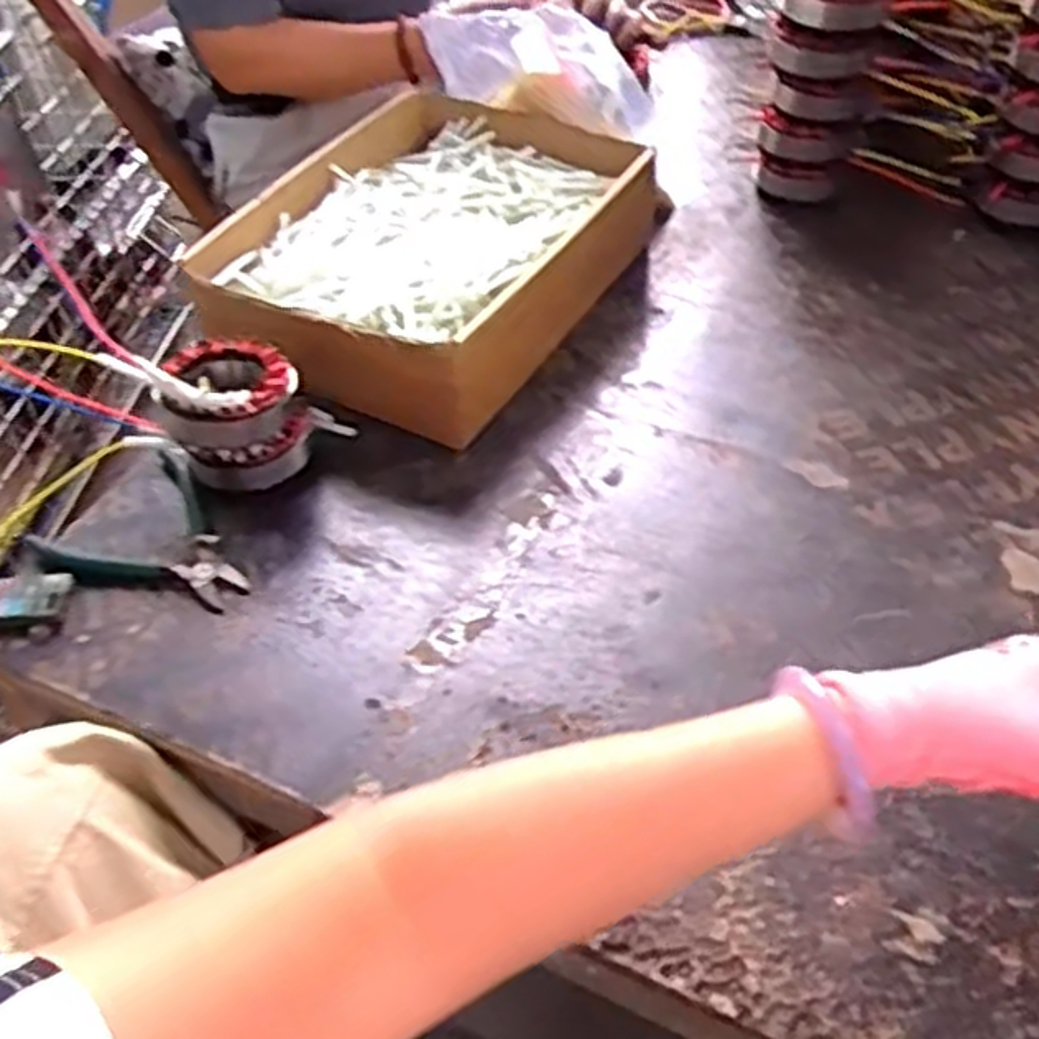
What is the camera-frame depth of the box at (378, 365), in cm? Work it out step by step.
Opposite edges: (186, 284), (654, 156)
True size across the line of sight ≈ 38.2 cm
Apparent size = sqrt((654 - 186)^2 + (284 - 156)^2) = 485 px
Focal length ≈ 1070 px
Distance = focal length * true size / apparent size = 1070 * 38.2 / 485 = 84.3 cm
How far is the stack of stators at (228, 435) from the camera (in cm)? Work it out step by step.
Opposite edges: (157, 416), (304, 416)
True size across the line of sight ≈ 9.9 cm
Apparent size = 304 - 157 = 147 px
Distance = focal length * true size / apparent size = 1070 * 9.9 / 147 = 72.1 cm
